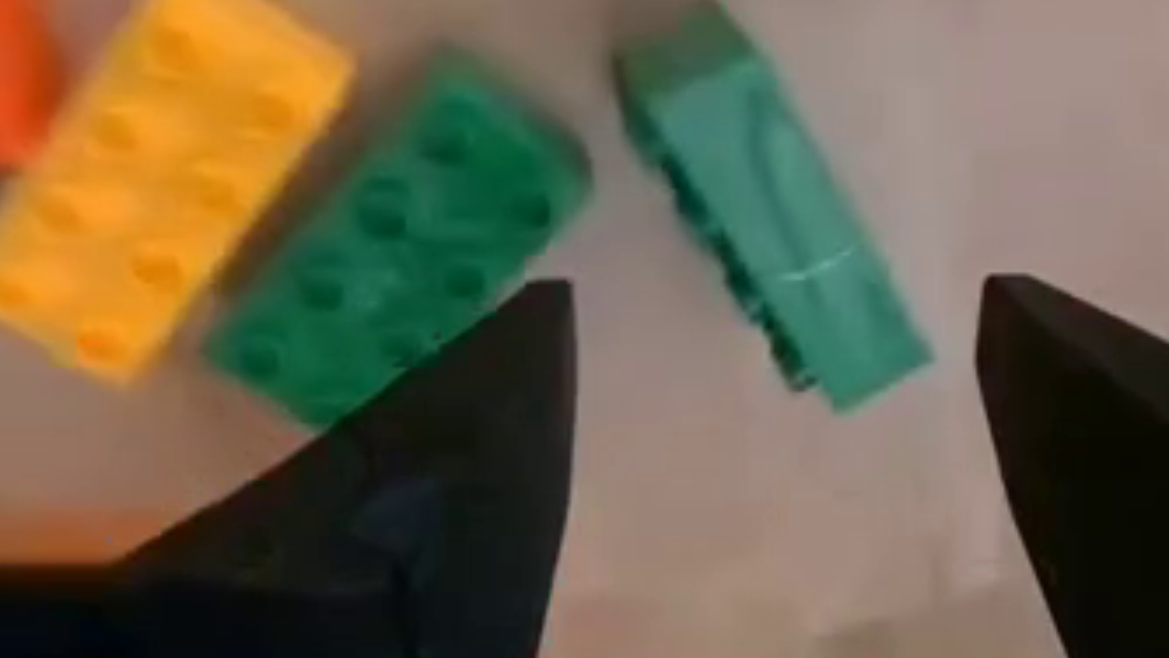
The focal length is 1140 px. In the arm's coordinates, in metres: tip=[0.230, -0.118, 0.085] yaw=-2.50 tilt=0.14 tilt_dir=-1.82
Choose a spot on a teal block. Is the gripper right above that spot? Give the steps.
Teal block: at (768, 204)
Spot straight below the gripper: (689, 170)
Gap right in the image ~ 0.012 m
Gap up in the image ~ -0.005 m
Image right, in the arm's axes = (cos(yaw), sin(yaw)) = (cos(-2.50), sin(-2.50)) = (-0.801, -0.598)
Image up, in the arm's axes = (-sin(yaw), cos(yaw)) = (0.598, -0.801)
Move = gap right * image right + gap up * image up = 0.012 * (-0.801, -0.598) + (-0.005) * (0.598, -0.801) = (-0.013, -0.003) m
Goal = tip + move = (0.230, -0.118) + (-0.013, -0.003) = (0.217, -0.121) m
Length of the move = sqrt((-0.013)**2 + (-0.003)**2) = 0.013 m
Lined up (within 0.02 m)? 0.013 < 0.02, so yes
